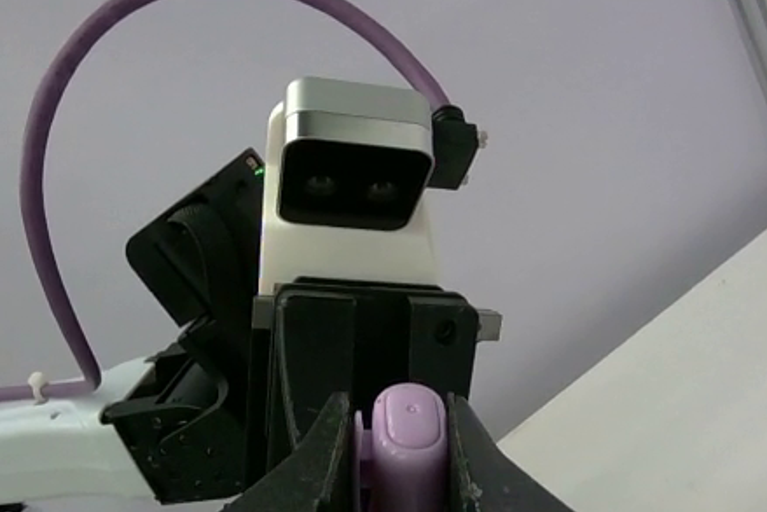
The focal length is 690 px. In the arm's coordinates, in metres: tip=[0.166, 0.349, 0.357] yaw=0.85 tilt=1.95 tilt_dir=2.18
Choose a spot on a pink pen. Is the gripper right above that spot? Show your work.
Pink pen: pixel (402, 449)
Going straight down, the gripper lands: below the picture
Gap right in the picture ≈ 0.006 m
Gap up in the picture ≈ -0.028 m, ignoring height (the point only appears above the landing spot because of the viewpoint)
Picture right, in the arm's axes = (cos(yaw), sin(yaw)) = (cos(0.85), sin(0.85)) = (0.660, 0.751)
Picture up, in the arm's axes = (-sin(yaw), cos(yaw)) = (-0.751, 0.660)
Move = gap right × picture right + gap up × picture up = 0.006 × (0.660, 0.751) + (-0.028) × (-0.751, 0.660) = (0.025, -0.014) m
New position = tip + move = (0.166, 0.349) + (0.025, -0.014) = (0.191, 0.335) m
Length of the move = √(0.025² + (-0.014)²) = 0.029 m
Lined up (within 0.02 m)? 0.029 ≥ 0.02, so no
